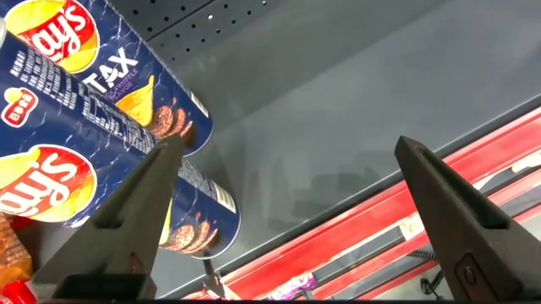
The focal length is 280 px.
[request] How far back from the lens is the surface at (101, 91) (inches)?
[reply] Somewhere near 8.8 in.
[request] Which has the lower depth value, the surface at (380, 105) or the surface at (513, 250)?
[reply] The surface at (513, 250) is closer.
[request] Which one is more in the foreground, the surface at (159, 216) or the surface at (159, 103)?
[reply] Closer: the surface at (159, 216)
[request] Distance of the surface at (357, 40) from the lens (inches)?
[reply] 12.6 in or so.
[request] How much distance separates the camera from the surface at (252, 171) (inches)?
[reply] Roughly 11.2 in from the viewpoint.
[request] The surface at (159, 216) and the surface at (252, 171): distance (inches)?
[reply] Around 7.2 in.
